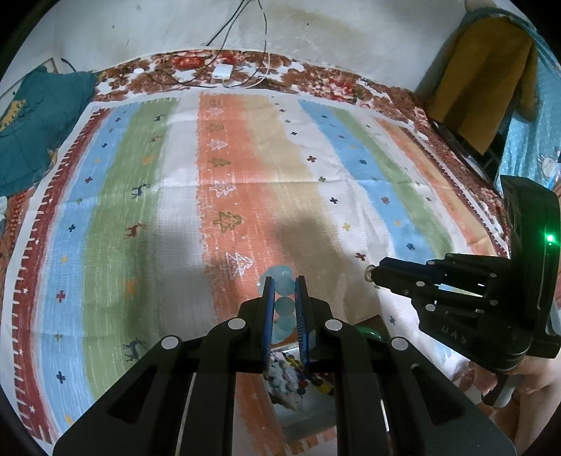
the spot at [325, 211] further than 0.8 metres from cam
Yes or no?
no
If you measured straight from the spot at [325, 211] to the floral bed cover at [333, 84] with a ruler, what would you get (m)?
roughly 0.758 metres
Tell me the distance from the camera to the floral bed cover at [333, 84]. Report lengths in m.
roughly 0.781 metres
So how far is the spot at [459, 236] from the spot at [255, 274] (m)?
roughly 0.555 metres
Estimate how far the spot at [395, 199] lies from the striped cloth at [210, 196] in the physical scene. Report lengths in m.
roughly 0.397 metres
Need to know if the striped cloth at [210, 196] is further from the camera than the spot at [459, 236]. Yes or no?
no
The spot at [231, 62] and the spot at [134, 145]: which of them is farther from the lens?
the spot at [231, 62]
